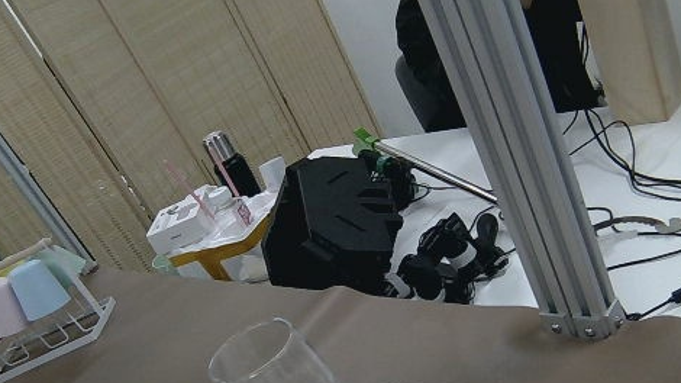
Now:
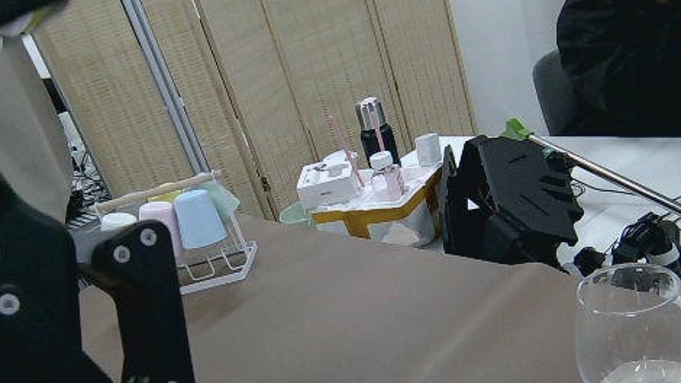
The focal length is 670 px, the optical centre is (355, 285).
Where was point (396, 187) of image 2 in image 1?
[241, 220]
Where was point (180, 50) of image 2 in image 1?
[41, 109]
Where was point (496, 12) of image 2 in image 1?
[380, 8]
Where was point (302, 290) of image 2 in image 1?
[141, 345]
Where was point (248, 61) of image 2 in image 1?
[119, 106]
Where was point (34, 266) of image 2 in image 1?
out of view
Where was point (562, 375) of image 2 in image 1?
out of view
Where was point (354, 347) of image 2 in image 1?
out of view
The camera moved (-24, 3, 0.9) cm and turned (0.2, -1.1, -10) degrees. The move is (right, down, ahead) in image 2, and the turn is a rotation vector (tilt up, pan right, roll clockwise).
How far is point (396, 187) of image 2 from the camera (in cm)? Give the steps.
In image 1: (241, 220)
Lens distortion: small
Without the rotation = (241, 220) rotated by (-0.2, 1.1, 10) degrees = (267, 205)
Disparity in x = 267 - 396 = -129 px
Pixels from centre = 267 - 355 = -88 px
Depth = (focal length × move right - pixels from centre × move ahead) / disparity = (670 × (-24) - (-88) × 0.9) / (-129) = (-16080 - (-79.2)) / (-129) = -16000.8 / (-129) = 124.0 cm
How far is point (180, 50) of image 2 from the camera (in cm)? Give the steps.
In image 1: (41, 109)
Lens distortion: small
Without the rotation = (41, 109) rotated by (-0.2, 1.1, 10) degrees = (91, 63)
Disparity in x = 91 - 180 = -89 px
Pixels from centre = 91 - 355 = -264 px
Depth = (focal length × move right - pixels from centre × move ahead) / disparity = (670 × (-24) - (-264) × 0.9) / (-89) = (-16080 - (-237.6)) / (-89) = -15842.4 / (-89) = 178.0 cm
